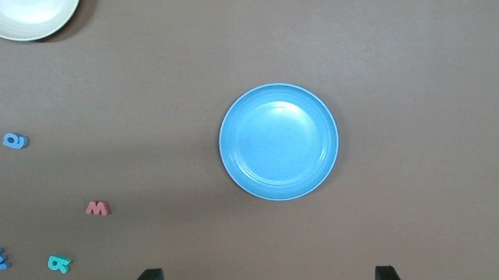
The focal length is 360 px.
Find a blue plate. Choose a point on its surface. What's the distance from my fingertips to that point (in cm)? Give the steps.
Where the fingertips would meet: pixel (270, 272), depth ~ 16.4 cm
Blue plate: pixel (279, 131), depth ~ 61.0 cm
Forward = object depth - fingertip depth = 61.0 - 16.4 = 44.6 cm
Right of the fingertips ~ -1.5 cm
Down from the fingertips ~ -7.9 cm
Straight-line distance = sqrt(forward**2 + right**2 + down**2) = sqrt(44.6**2 + (-1.5)**2 + (-7.9)**2) = 45.3 cm
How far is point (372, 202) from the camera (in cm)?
63.7
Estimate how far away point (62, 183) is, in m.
0.615
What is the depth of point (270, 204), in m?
0.632
